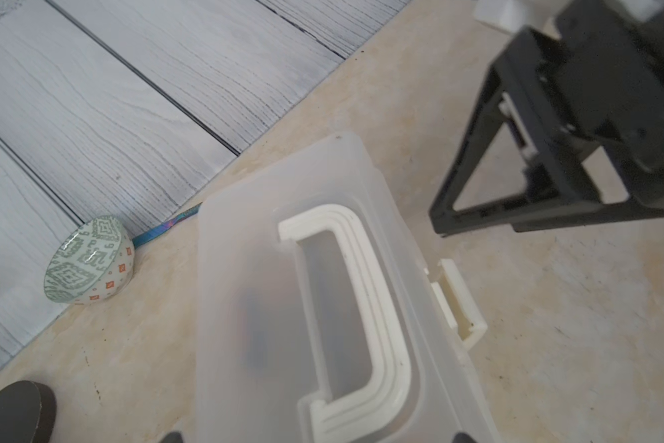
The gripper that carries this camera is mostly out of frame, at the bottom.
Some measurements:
Q: how much left or right till im lined up with the patterned bowl seen at column 90, row 267
A: Centering the tool tip on the patterned bowl seen at column 90, row 267 calls for a sideways translation of 25.9 cm to the left.
Q: fingertips to the patterned bowl seen at column 90, row 267, forward component along the gripper's pointing direction only?
A: In the pointing direction, the distance still to close between the jaws and the patterned bowl seen at column 90, row 267 is 29.0 cm.
